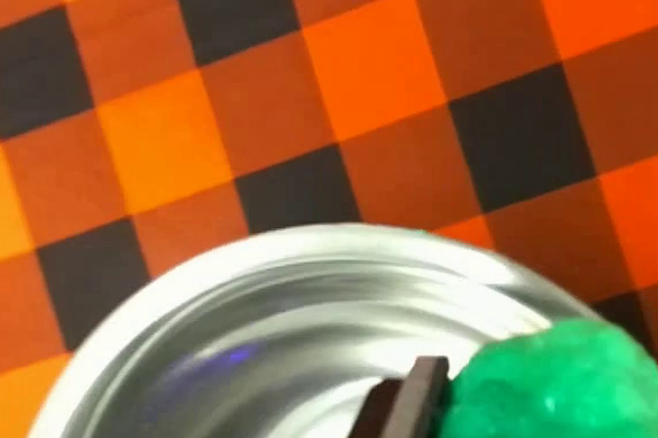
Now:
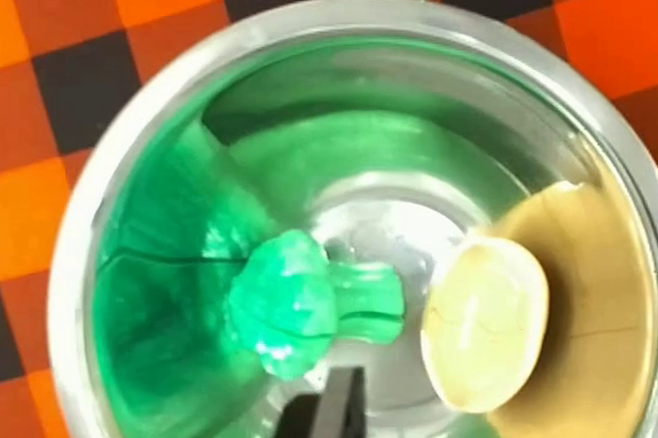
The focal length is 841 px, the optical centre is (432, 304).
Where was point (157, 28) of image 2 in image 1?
[164, 213]
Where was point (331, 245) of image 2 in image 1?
out of view
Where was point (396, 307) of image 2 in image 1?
out of view
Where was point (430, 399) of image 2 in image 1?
out of view
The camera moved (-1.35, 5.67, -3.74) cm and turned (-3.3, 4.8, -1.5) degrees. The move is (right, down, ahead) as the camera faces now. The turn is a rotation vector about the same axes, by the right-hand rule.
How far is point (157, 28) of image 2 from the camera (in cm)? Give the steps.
In image 1: (164, 213)
Lens distortion: small
Without the rotation = (164, 213) rotated by (3.3, -4.8, 1.5) degrees = (85, 152)
Disparity in y = 152 - 28 = 124 px
Pixels from centre = 152 - 304 = -152 px
Depth = (focal length * move down - pixels from centre * move ahead) / disparity = (841 * 5.67 - (-152) * (-3.74)) / 124 = (4768.47 - 568.48) / 124 = 4199.99 / 124 = 33.9 cm
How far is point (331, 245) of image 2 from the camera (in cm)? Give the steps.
In image 1: out of view, so can't triangulate
Depth: about 33.4 cm
